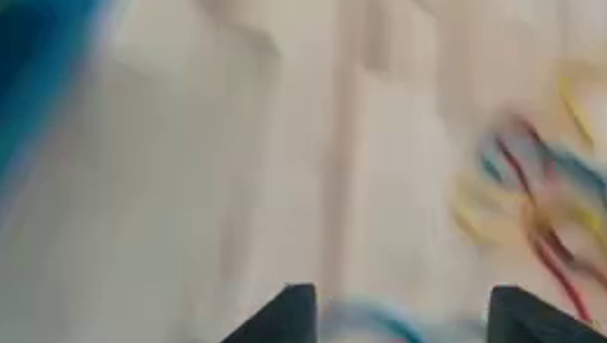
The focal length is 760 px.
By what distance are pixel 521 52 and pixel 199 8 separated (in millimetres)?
193

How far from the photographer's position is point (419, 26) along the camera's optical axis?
1.378 feet

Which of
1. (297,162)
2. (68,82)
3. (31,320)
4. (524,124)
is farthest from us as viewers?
(524,124)

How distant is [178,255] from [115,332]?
3.9 cm

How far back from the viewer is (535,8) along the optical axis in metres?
0.474

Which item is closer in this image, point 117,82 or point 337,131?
point 117,82

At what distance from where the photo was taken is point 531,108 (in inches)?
16.26

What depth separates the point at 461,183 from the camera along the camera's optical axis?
360 mm

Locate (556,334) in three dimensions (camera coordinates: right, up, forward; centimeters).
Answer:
(2.9, -1.9, 8.6)

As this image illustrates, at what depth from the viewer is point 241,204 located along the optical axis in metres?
0.310

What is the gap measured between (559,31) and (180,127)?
0.267 meters

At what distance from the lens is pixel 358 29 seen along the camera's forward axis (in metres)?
0.402

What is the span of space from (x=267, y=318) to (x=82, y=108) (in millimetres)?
237

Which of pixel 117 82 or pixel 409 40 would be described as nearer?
pixel 117 82

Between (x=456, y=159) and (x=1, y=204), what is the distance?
0.676 feet

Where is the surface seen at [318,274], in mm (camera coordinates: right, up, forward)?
(6, -41, 302)

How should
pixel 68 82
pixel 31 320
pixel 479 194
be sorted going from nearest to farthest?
pixel 31 320, pixel 68 82, pixel 479 194

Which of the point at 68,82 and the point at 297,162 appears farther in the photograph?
the point at 297,162

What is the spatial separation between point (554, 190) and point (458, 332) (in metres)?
0.111

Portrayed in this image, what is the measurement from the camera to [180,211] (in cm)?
29.8

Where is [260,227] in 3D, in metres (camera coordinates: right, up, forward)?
(-0.017, -0.023, 0.306)

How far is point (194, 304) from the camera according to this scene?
0.907 ft

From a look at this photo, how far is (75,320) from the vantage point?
25.8cm
